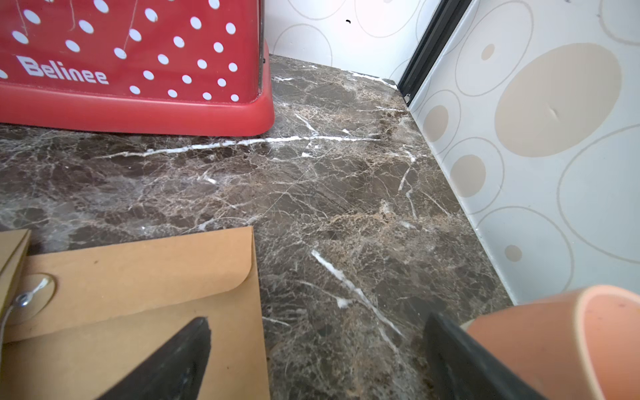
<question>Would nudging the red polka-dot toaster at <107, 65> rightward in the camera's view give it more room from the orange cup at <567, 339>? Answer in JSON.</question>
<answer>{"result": "no"}</answer>
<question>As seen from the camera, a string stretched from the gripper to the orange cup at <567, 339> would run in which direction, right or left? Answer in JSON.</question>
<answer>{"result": "right"}</answer>
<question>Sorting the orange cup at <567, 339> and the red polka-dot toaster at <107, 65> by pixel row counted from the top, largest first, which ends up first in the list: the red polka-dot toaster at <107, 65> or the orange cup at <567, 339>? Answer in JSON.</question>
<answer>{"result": "the orange cup"}</answer>
